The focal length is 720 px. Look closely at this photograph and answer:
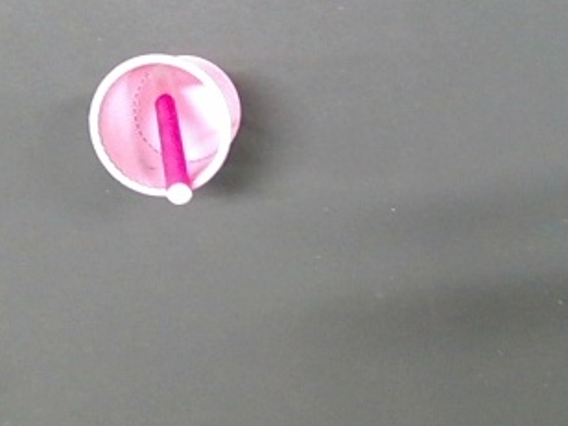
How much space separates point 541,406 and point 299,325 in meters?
0.220

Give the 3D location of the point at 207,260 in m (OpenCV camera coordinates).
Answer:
(-0.062, 0.039, 0.581)

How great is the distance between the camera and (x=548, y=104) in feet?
1.767

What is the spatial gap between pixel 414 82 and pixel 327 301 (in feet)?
0.616

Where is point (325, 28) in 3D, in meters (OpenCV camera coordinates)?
(0.031, -0.136, 0.533)

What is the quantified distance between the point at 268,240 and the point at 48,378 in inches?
8.97

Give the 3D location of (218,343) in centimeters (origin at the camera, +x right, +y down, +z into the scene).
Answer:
(-5.5, 11.0, 59.9)

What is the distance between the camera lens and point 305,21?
0.533 metres

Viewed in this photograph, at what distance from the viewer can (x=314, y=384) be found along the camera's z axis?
604 millimetres

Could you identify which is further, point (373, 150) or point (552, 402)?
point (552, 402)

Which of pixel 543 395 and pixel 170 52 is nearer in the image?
pixel 170 52

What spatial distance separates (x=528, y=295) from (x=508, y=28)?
212mm

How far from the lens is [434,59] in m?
0.535

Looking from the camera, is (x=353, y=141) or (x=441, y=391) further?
(x=441, y=391)

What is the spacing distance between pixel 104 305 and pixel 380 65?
0.295 meters

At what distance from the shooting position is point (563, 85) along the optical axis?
53.5 centimetres

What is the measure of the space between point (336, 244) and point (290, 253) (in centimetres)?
3.8

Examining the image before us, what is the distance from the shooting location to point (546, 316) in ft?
1.901

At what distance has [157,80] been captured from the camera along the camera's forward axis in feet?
1.730

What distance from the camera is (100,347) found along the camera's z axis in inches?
23.79

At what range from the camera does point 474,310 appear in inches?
22.87
